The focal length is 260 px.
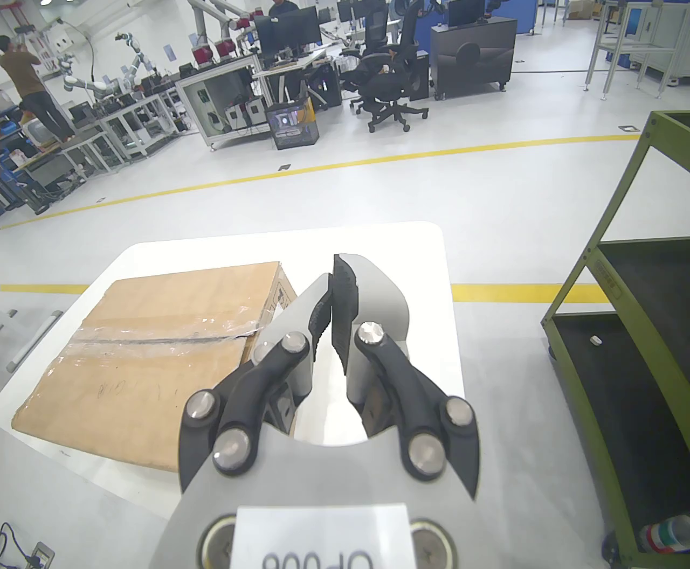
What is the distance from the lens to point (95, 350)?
32.8cm

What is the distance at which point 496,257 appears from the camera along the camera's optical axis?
126.4cm

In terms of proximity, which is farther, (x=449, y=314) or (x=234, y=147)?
(x=234, y=147)

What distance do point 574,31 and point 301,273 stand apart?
7379 mm

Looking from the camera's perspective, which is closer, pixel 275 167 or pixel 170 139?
pixel 275 167

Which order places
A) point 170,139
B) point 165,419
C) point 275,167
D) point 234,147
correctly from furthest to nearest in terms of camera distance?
1. point 170,139
2. point 234,147
3. point 275,167
4. point 165,419

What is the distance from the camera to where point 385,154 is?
2.260m

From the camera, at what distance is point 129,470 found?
0.370 metres

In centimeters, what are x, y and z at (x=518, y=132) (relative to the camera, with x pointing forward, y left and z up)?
(206.2, -157.4, 121.4)

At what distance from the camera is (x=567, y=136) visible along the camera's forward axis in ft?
6.188

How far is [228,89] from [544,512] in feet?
14.735

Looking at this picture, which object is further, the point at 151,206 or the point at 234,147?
the point at 234,147

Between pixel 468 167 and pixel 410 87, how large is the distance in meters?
1.248

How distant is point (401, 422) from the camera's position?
63 mm

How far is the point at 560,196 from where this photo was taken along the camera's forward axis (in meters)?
1.451

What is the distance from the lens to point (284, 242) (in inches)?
26.02

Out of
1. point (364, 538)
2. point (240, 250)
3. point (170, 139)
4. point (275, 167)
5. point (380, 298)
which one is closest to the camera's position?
point (364, 538)

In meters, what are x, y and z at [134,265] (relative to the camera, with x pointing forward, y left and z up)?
(0.752, 0.585, 0.030)

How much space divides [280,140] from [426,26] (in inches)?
101.07

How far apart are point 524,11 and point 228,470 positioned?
6.832 metres

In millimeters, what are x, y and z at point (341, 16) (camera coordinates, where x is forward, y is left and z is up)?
(4002, -153, 4284)

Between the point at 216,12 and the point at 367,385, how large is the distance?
4.466 meters

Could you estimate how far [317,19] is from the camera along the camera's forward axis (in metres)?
2.805
